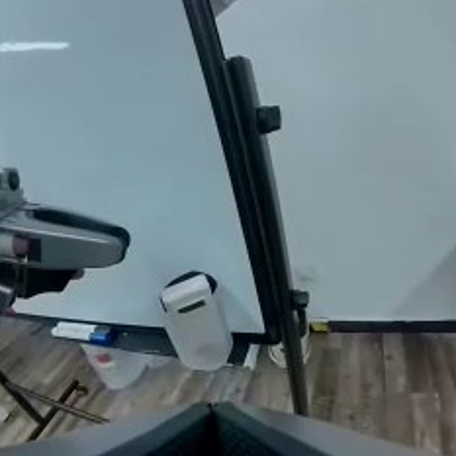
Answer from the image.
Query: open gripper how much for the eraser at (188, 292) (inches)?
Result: 2.7 inches
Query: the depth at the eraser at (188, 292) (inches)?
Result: 12.6 inches
